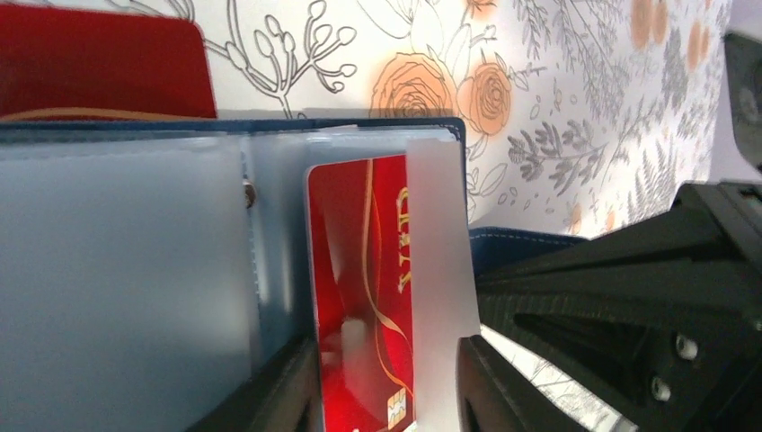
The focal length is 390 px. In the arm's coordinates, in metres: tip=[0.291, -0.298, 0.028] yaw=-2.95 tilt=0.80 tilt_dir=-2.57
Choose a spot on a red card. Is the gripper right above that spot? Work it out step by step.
Red card: at (356, 189)
Going straight down, the gripper lands at: (365, 342)
Error right in the image ≈ -0.002 m
Error up in the image ≈ 0.040 m
Image right, in the arm's axes = (cos(yaw), sin(yaw)) = (cos(-2.95), sin(-2.95)) = (-0.982, -0.190)
Image up, in the arm's axes = (-sin(yaw), cos(yaw)) = (0.190, -0.982)
Move = error right × image right + error up × image up = -0.002 × (-0.982, -0.190) + 0.040 × (0.190, -0.982) = (0.010, -0.039) m
New position = tip + move = (0.291, -0.298) + (0.010, -0.039) = (0.301, -0.337) m
Distance to move = √(0.010² + (-0.039)²) = 0.040 m
Lined up (within 0.02 m)? 0.040 ≥ 0.02, so no
